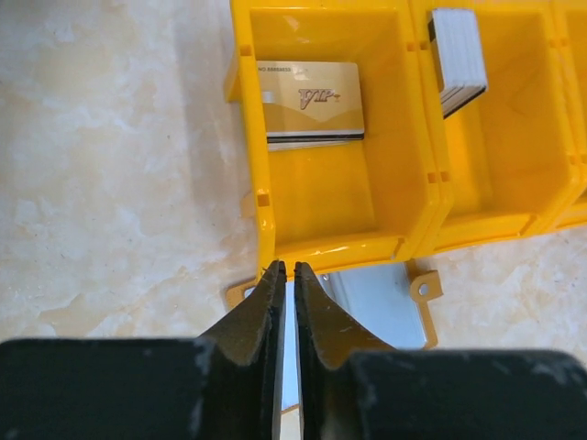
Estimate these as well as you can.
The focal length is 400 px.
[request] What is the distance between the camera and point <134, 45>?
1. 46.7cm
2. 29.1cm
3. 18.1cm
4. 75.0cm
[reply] 2
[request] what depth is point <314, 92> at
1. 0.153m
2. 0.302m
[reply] 2
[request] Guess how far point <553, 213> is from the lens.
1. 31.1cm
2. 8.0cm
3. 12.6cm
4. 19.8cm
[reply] 1
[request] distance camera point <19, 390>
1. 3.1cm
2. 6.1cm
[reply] 1
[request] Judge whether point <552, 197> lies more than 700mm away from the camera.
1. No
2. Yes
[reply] 1
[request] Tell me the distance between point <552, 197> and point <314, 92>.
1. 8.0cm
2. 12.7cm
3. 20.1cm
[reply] 3
